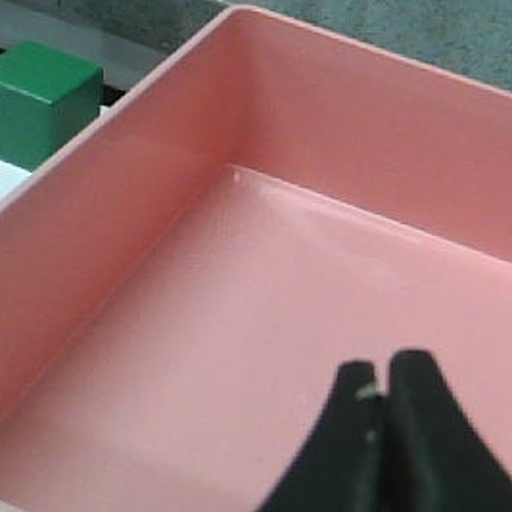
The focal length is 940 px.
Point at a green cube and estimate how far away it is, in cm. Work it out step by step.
Location: (33, 94)
Edge pixels: (9, 162), (51, 49)
Apparent size = √((51 − 9)² + (162 − 49)²) = 121 px
True size ≈ 6.6 cm
Distance from the camera = focal length × true size ÷ apparent size = 940 × 6.6 ÷ 121 = 51.3 cm
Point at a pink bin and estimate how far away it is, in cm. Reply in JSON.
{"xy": [46, 430], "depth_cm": 37.3}
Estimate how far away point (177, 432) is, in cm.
38.5
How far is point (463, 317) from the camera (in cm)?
48.1
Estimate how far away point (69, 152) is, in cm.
36.5
